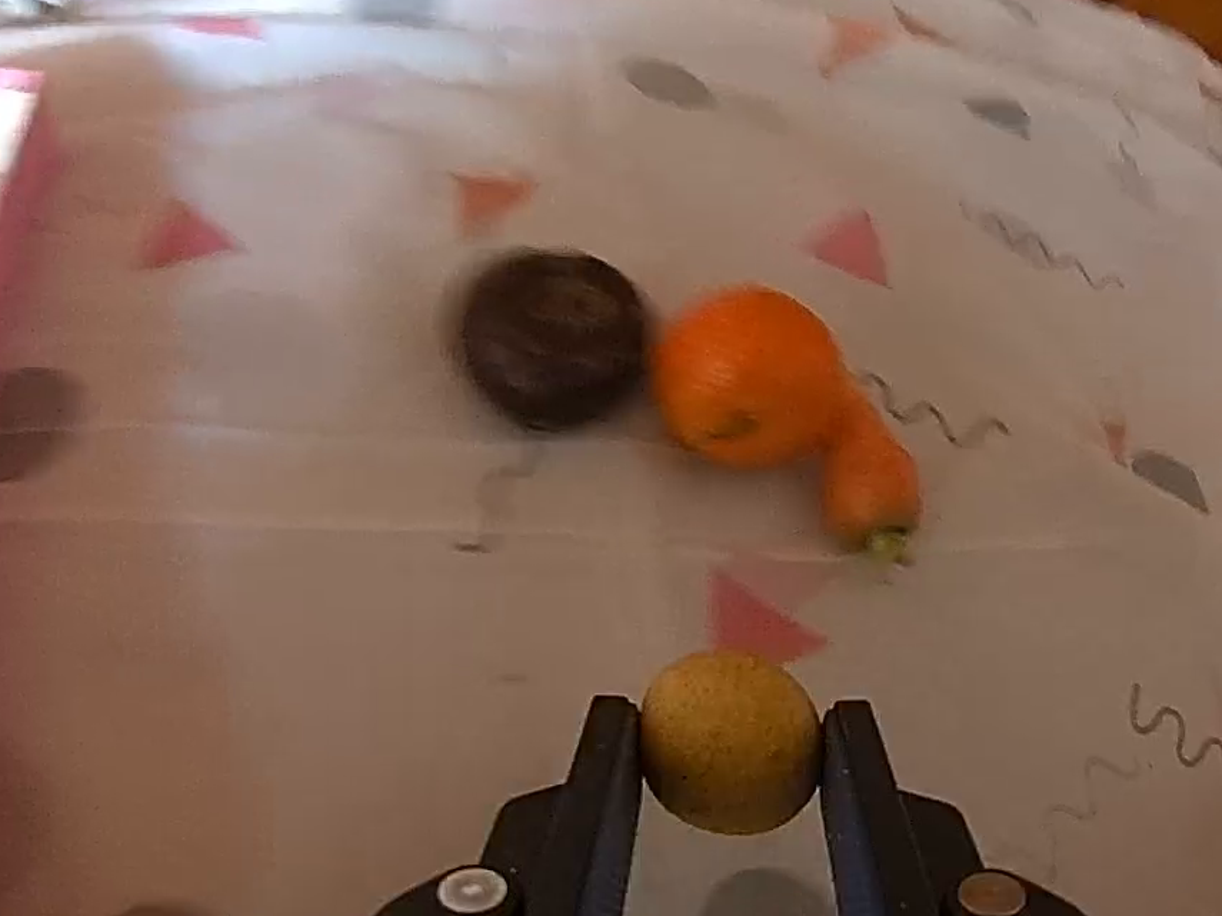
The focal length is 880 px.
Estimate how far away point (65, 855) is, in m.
0.11
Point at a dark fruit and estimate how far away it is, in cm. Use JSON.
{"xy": [555, 327], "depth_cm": 17.4}
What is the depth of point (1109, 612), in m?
0.20
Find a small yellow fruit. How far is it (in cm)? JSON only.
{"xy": [729, 733], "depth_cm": 10.8}
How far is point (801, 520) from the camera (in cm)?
19.2
